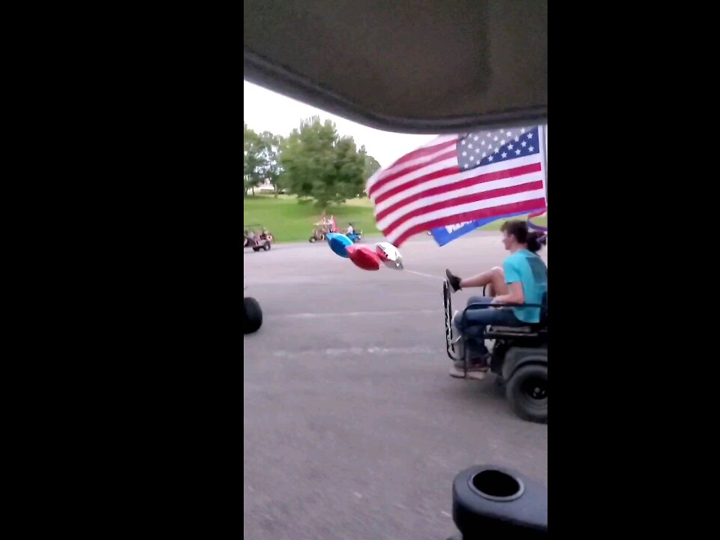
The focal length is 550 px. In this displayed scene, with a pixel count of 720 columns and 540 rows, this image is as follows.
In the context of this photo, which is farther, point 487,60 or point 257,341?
point 257,341

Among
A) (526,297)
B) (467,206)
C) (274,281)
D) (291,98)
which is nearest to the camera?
(291,98)

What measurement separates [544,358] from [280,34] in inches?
99.7

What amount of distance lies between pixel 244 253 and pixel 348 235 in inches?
27.8

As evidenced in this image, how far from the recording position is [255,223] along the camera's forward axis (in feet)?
3.95

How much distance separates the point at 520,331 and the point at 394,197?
120cm

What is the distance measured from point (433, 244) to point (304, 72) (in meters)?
1.66

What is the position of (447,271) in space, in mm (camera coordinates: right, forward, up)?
(514, 3182, -11)

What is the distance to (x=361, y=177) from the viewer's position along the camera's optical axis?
64.6 inches

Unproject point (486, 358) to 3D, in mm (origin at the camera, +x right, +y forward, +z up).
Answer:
(856, 3650, -603)

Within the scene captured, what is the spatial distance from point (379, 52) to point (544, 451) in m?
2.23

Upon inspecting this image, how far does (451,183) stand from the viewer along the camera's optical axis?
2803 mm

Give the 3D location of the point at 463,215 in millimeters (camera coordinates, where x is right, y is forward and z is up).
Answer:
(542, 2820, 284)

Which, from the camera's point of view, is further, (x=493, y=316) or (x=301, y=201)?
(x=493, y=316)

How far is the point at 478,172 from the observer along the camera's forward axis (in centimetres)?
273

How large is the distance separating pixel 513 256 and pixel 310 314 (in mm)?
4219

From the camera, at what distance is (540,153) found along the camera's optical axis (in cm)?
270

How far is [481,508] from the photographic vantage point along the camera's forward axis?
1759 millimetres

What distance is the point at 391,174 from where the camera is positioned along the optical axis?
298cm

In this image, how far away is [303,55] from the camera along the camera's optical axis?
62.3 inches

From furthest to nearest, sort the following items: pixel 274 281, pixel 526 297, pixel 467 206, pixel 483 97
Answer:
pixel 274 281 > pixel 526 297 > pixel 467 206 > pixel 483 97

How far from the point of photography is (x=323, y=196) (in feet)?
5.36
